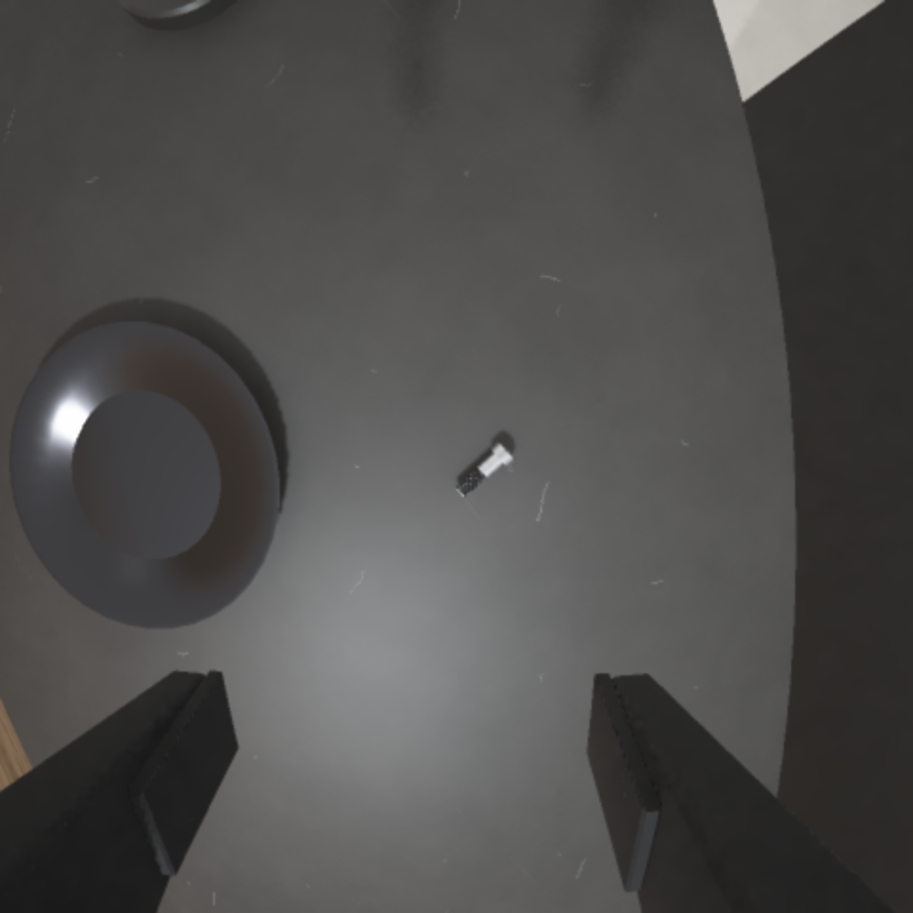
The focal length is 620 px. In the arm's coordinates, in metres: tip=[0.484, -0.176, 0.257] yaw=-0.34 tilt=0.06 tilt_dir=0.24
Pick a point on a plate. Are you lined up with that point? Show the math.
Plate: at (145, 474)
Going straight down, the gripper lands at: (421, 465)
Offset right in the image ≈ -0.155 m
Offset up in the image ≈ 0.000 m
Image right, in the arm's axes = (cos(yaw), sin(yaw)) = (cos(-0.34), sin(-0.34)) = (0.943, -0.333)
Image up, in the arm's axes = (-sin(yaw), cos(yaw)) = (0.333, 0.943)
Move = offset right × image right + offset up × image up = -0.155 × (0.943, -0.333) + 0.000 × (0.333, 0.943) = (-0.146, 0.052) m
Goal = tip + move = (0.484, -0.176) + (-0.146, 0.052) = (0.338, -0.124) m
Length of the move = √((-0.146)² + 0.052²) = 0.155 m
Lined up (within 0.02 m)? 0.155 ≥ 0.02, so no
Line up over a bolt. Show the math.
Bolt: at (485, 468)
Going straight down, the gripper lands at: (421, 465)
Offset right in the image ≈ 0.032 m
Offset up in the image ≈ -0.001 m
Image right, in the arm's axes = (cos(yaw), sin(yaw)) = (cos(-0.34), sin(-0.34)) = (0.943, -0.333)
Image up, in the arm's axes = (-sin(yaw), cos(yaw)) = (0.333, 0.943)
Move = offset right × image right + offset up × image up = 0.032 × (0.943, -0.333) + (-0.001) × (0.333, 0.943) = (0.030, -0.012) m
Goal = tip + move = (0.484, -0.176) + (0.030, -0.012) = (0.514, -0.188) m
Length of the move = √(0.030² + (-0.012)²) = 0.032 m
Already lined up (within 0.02 m)? 0.032 ≥ 0.02, so no
